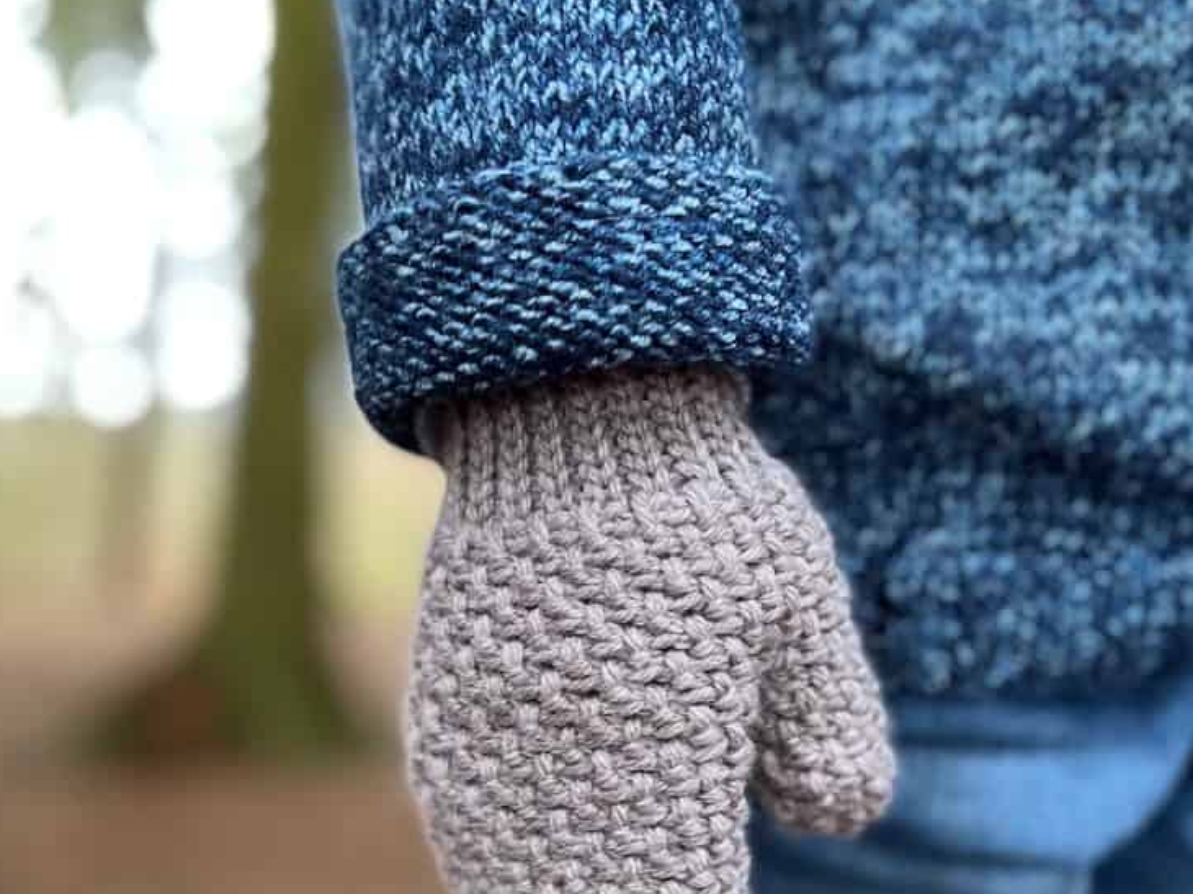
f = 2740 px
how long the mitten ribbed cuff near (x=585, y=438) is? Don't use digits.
Six centimetres.
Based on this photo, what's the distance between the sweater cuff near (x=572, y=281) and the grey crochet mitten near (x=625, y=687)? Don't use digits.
Eight centimetres.
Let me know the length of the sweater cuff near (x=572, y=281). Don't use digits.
Nine centimetres.
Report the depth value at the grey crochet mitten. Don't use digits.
Fifty-one centimetres.
